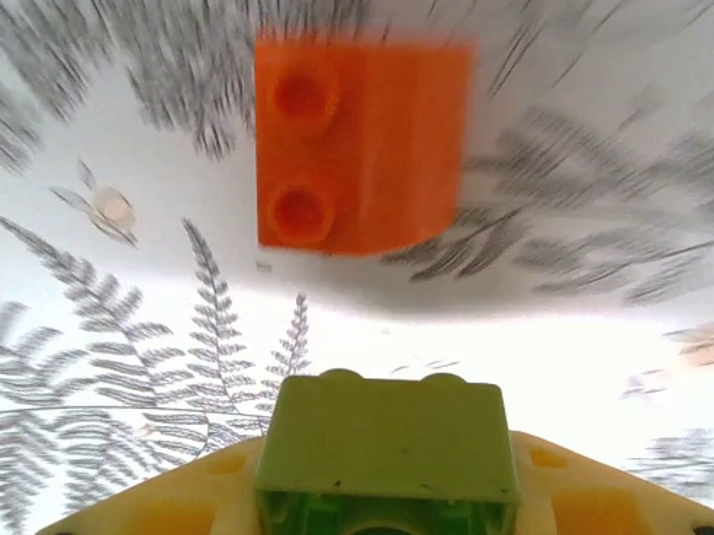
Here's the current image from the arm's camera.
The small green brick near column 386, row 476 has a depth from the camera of 7.0 cm.
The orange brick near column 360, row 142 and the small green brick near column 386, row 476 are 4.4 cm apart.
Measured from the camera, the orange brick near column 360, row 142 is 7.8 cm away.
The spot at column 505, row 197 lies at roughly 10.9 cm from the camera.
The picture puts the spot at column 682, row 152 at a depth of 10.1 cm.
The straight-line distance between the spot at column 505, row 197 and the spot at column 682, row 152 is 3.3 cm.
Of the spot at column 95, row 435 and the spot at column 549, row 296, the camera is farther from the spot at column 95, row 435.
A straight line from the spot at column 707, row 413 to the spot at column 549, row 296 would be 4.6 cm long.
